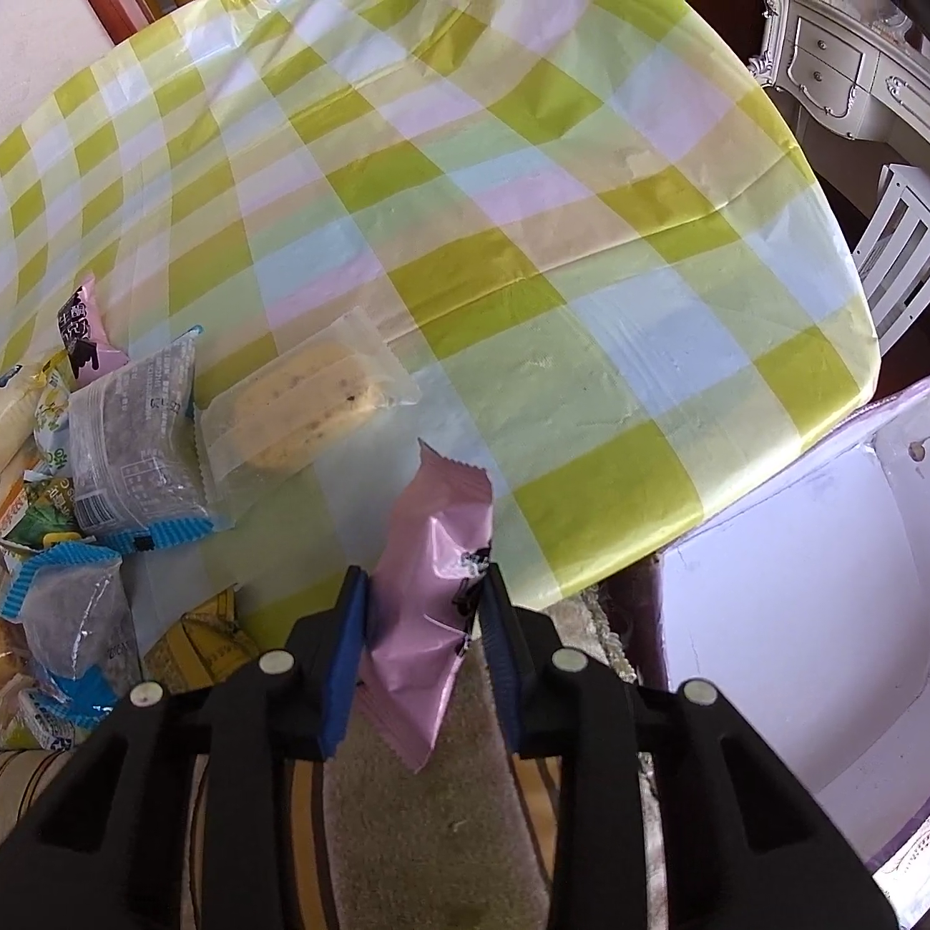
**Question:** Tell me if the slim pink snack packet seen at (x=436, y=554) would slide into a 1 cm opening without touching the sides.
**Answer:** No

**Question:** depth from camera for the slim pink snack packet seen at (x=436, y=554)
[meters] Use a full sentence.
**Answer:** The distance from the camera to the slim pink snack packet seen at (x=436, y=554) is 0.103 m.

